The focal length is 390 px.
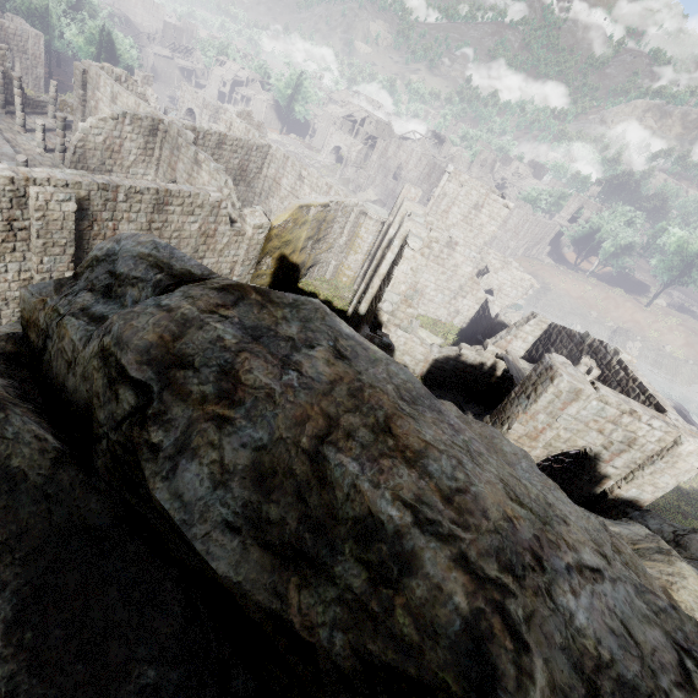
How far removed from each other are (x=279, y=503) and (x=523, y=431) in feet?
41.9

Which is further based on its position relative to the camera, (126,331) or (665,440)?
(665,440)

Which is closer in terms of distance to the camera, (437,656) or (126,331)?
(437,656)

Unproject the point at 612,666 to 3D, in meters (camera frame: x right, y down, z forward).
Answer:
(0.82, 0.99, 1.27)

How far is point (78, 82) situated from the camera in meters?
27.5

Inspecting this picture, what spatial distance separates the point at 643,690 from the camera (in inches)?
49.4

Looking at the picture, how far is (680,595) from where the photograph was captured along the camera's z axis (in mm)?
7093

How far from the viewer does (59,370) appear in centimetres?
225

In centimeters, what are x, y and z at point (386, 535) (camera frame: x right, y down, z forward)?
(13, 64, 136)

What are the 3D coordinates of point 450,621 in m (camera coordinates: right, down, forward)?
(0.31, 0.84, 1.23)

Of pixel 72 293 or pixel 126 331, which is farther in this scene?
pixel 72 293

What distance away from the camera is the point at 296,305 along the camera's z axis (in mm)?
2056

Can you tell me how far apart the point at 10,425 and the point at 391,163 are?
74.5 metres

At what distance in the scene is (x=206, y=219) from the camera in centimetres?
1909

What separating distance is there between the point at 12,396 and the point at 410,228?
1919 cm

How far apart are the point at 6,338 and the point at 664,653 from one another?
13.1 feet

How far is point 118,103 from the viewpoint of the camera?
86.2 ft

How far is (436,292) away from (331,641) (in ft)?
102

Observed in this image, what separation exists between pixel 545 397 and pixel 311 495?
12123 mm

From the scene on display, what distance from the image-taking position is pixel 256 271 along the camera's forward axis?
2448cm

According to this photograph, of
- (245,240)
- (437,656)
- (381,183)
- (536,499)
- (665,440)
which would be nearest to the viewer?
(437,656)

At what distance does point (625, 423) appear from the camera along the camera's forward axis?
12564 millimetres

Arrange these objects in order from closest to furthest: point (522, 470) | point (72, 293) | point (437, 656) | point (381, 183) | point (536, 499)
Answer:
point (437, 656)
point (536, 499)
point (72, 293)
point (522, 470)
point (381, 183)
